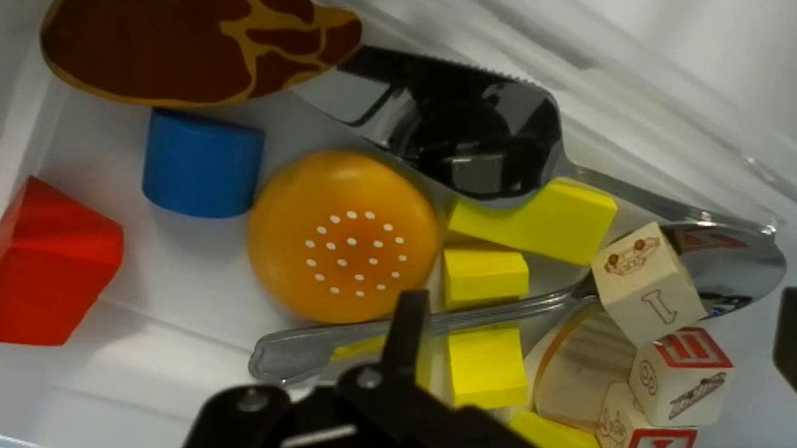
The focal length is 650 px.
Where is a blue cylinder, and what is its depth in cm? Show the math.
Location: (203, 165)
Edges: (190, 215), (211, 119)
Size in pixels = sqrt((211 - 190)^2 + (215 - 119)^2) = 98 px
True size ≈ 3.4 cm
Depth = focal length * true size / size in pixels = 650 * 3.4 / 98 = 22.6 cm
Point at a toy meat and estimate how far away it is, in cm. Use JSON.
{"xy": [175, 15], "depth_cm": 19.5}
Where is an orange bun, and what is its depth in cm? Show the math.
Location: (342, 237)
Edges: (257, 198), (426, 283)
Size in pixels = sqrt((426 - 257)^2 + (283 - 198)^2) = 189 px
True size ≈ 7.0 cm
Depth = focal length * true size / size in pixels = 650 * 7.0 / 189 = 24.1 cm
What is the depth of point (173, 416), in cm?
27.1
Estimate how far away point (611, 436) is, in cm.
29.4
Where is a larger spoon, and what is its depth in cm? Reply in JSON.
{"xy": [484, 129], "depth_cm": 22.7}
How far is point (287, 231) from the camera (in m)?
0.230
